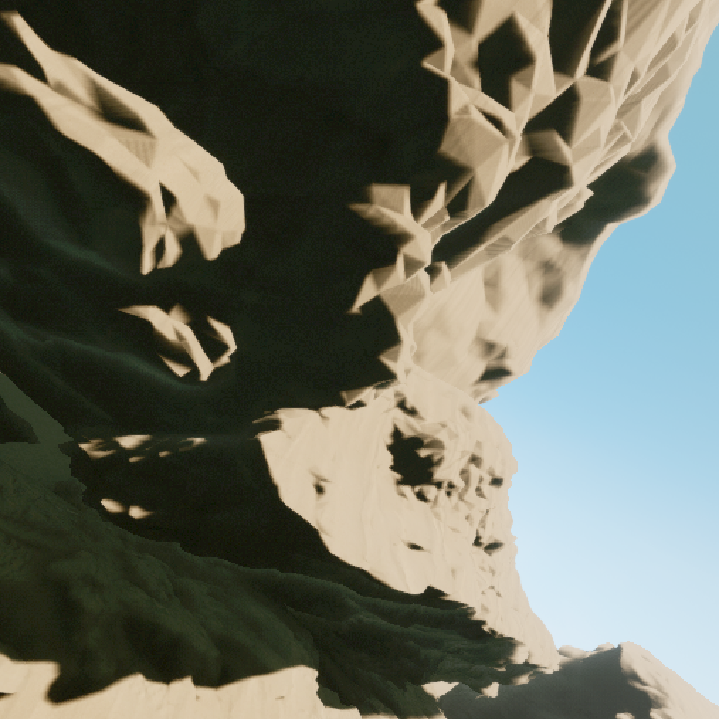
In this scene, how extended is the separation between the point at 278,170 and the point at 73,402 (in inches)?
447

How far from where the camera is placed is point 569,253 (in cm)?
2981

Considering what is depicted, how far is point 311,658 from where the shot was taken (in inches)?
696

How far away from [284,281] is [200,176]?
451 centimetres

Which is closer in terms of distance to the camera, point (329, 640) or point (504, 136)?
point (504, 136)

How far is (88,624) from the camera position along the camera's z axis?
10741 millimetres

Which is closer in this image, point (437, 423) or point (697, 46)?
point (437, 423)

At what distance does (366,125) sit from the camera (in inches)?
521

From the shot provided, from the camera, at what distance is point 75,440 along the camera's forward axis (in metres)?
14.5

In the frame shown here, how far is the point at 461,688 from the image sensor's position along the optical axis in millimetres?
67634

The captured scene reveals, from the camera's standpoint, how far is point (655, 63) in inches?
732

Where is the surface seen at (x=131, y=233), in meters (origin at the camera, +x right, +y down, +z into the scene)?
(-5.42, -2.96, 10.59)

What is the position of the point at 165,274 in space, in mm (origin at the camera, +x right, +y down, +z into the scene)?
(-5390, -2318, 12378)

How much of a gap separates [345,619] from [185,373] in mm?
16215

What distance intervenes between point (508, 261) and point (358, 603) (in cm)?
2025

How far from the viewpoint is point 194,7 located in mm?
12478

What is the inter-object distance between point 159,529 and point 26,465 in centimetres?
4886

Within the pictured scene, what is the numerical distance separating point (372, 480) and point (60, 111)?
513 inches

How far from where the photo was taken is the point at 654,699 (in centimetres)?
5631

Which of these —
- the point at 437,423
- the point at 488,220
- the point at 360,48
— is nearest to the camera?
the point at 360,48

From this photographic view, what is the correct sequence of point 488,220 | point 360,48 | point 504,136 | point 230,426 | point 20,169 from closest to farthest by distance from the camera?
point 20,169, point 360,48, point 504,136, point 230,426, point 488,220

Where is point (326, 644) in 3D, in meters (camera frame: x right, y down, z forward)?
(-1.97, 17.03, 26.02)

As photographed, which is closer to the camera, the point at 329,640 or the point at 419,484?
the point at 419,484
